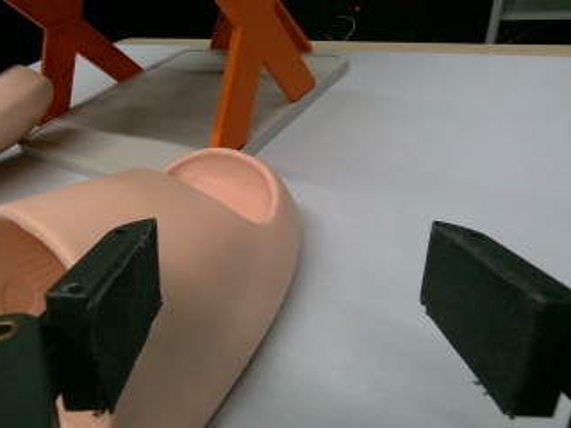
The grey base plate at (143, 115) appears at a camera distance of 0.359 m.
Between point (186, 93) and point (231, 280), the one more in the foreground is point (231, 280).
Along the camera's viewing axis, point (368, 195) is 0.239 m out.
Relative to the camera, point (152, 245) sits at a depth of 0.090 m.
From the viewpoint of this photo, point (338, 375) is 0.155 m away.
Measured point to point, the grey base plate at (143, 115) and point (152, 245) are 0.307 m apart.
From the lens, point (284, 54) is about 0.293 m away.
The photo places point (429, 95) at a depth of 0.331 m.
